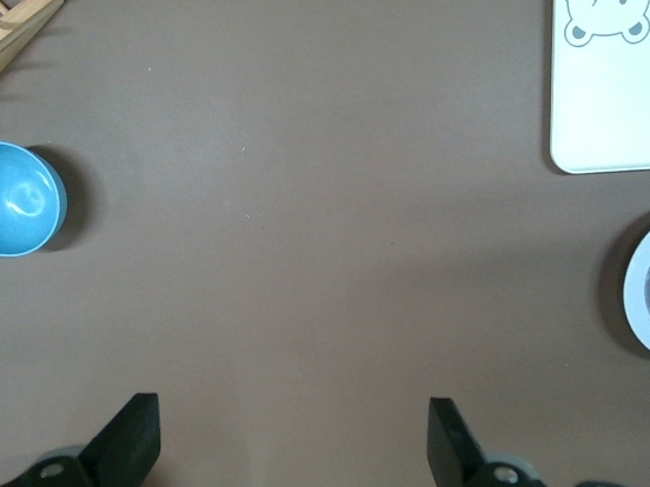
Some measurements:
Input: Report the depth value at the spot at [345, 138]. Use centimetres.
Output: 57.6 cm
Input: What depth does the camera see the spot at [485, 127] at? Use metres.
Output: 0.576 m
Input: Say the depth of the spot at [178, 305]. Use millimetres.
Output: 606 mm
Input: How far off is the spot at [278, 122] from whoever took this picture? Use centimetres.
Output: 57.2 cm
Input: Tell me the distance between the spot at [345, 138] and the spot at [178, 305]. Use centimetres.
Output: 31.0 cm
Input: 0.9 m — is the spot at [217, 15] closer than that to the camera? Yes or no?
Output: yes
